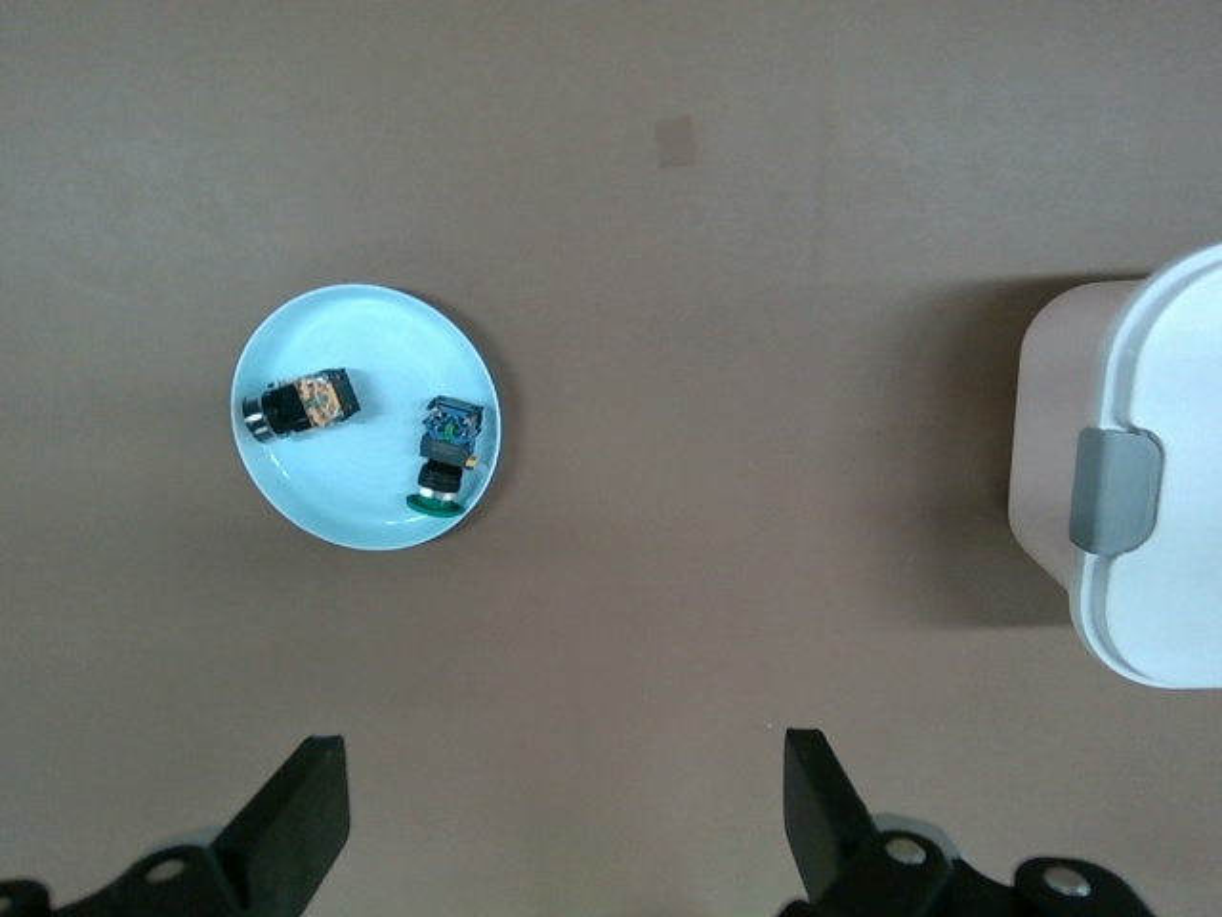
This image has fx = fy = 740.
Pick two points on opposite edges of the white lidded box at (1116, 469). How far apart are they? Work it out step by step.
Real size ≈ 21.1 cm
Opposite edges: (1116, 283), (1116, 669)
Size in pixels = 669 − 283 = 386 px
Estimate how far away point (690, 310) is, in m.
0.50
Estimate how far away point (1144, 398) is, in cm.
35.6
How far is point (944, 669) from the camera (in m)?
0.56
